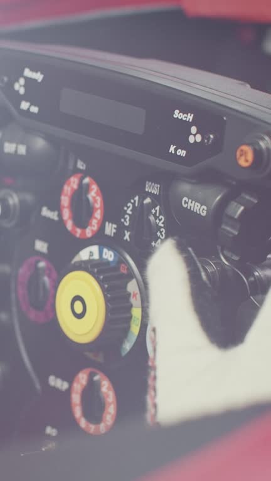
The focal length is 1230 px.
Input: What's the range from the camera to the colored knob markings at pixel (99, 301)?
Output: around 491 millimeters
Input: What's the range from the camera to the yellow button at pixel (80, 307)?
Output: around 500 millimeters
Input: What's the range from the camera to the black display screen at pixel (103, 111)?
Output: around 495 millimeters
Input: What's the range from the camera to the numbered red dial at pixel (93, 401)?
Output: around 527 millimeters
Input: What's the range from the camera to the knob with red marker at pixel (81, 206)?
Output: around 515 millimeters
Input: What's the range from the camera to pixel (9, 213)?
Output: around 545 millimeters
